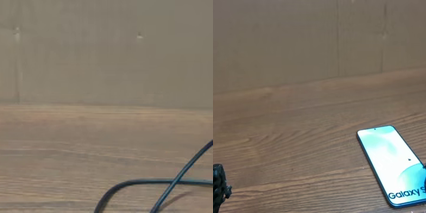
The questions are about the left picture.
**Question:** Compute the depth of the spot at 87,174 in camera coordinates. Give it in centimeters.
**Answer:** The spot at 87,174 has a depth from the camera of 45.5 cm.

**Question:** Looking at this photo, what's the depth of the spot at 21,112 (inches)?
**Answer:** In camera coordinates, the spot at 21,112 has a depth of 23.8 in.

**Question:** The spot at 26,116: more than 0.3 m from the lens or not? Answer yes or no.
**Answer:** Yes.

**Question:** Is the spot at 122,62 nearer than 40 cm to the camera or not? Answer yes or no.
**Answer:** No.

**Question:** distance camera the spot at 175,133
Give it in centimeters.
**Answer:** The depth of the spot at 175,133 is 55.4 cm.

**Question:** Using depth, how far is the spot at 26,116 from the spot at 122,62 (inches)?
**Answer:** The spot at 122,62 lies at a distance from the spot at 26,116 of about 6.7 in.

